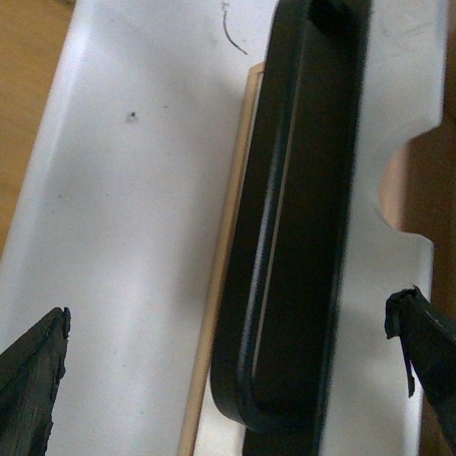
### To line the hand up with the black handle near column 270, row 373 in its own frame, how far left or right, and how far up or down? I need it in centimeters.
Right 2.0 centimeters; down 3.6 centimeters

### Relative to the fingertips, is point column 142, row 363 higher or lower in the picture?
Lower

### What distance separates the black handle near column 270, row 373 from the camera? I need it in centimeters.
12.7 centimeters

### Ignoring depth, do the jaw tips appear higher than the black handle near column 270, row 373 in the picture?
Yes

